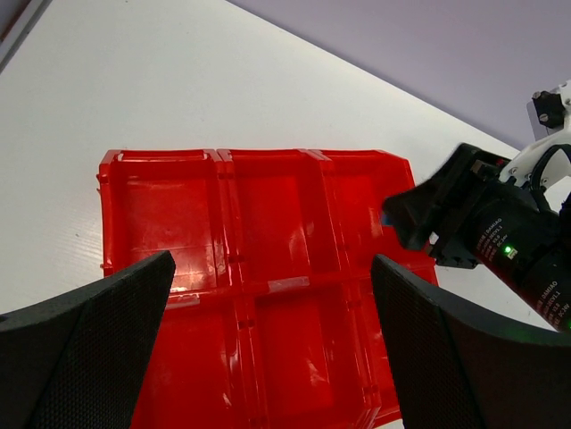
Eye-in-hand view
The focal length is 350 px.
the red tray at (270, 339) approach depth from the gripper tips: 0.071 meters
